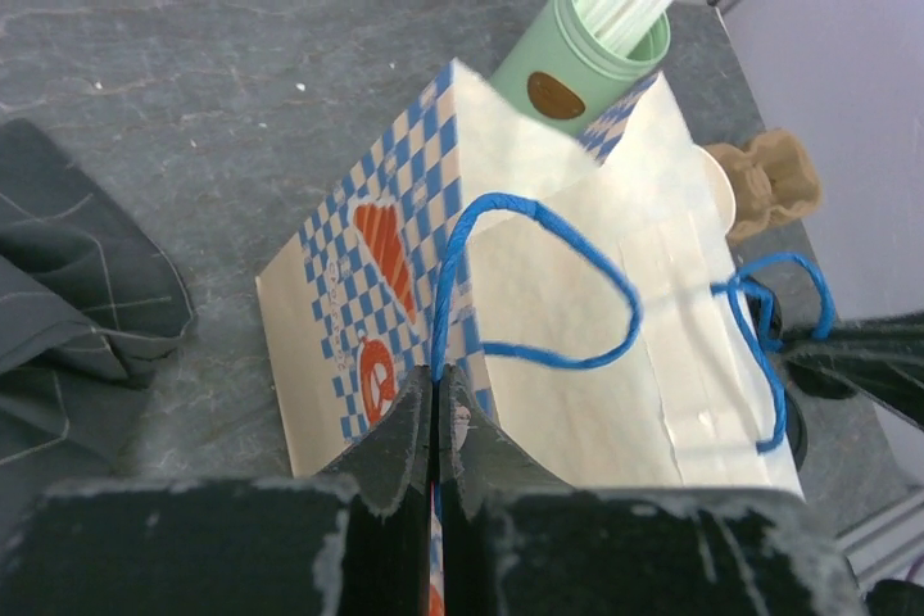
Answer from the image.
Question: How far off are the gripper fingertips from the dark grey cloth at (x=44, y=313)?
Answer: 238 mm

